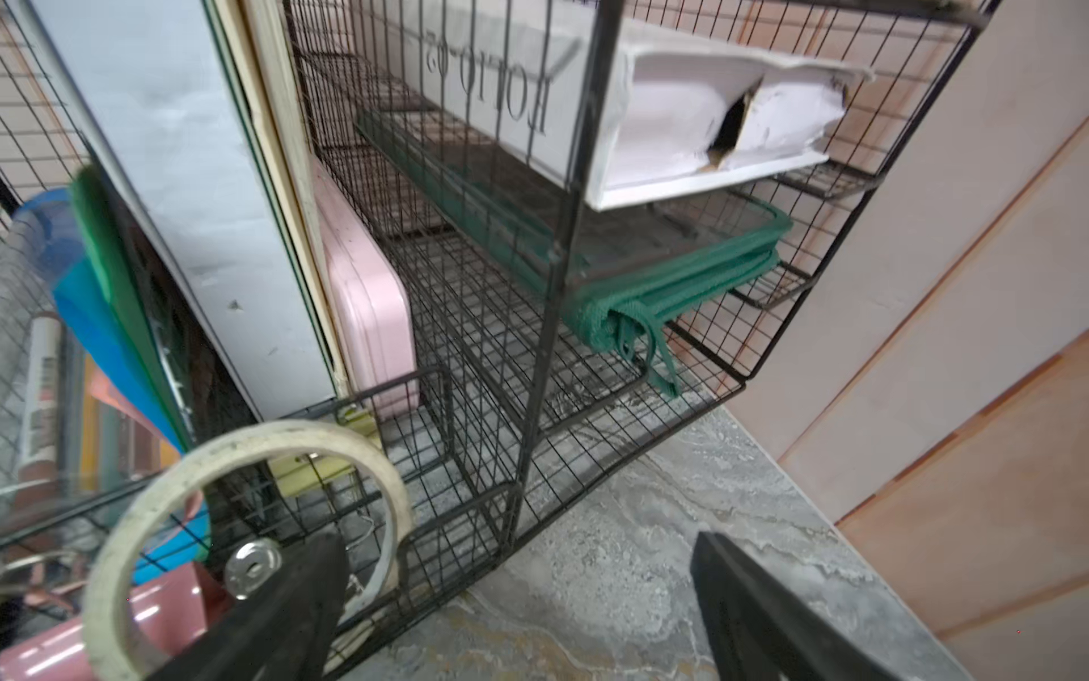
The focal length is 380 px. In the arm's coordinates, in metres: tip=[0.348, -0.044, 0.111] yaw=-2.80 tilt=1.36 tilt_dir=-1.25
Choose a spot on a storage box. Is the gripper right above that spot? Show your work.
Storage box: at (716, 114)
Going straight down, the gripper lands at: (505, 669)
Offset right in the picture ≈ 0.068 m
Offset up in the picture ≈ 0.121 m
Picture right, in the arm's axes = (cos(yaw), sin(yaw)) = (cos(-2.80), sin(-2.80)) = (-0.942, -0.335)
Picture up, in the arm's axes = (-sin(yaw), cos(yaw)) = (0.335, -0.942)
Move = offset right · picture right + offset up · picture up = 0.068 · (-0.942, -0.335) + 0.121 · (0.335, -0.942) = (-0.024, -0.137) m
New position = tip + move = (0.348, -0.044) + (-0.024, -0.137) = (0.324, -0.181) m
Distance to move = √((-0.024)² + (-0.137)²) = 0.139 m
Lined up (within 0.02 m)? 0.139 ≥ 0.02, so no
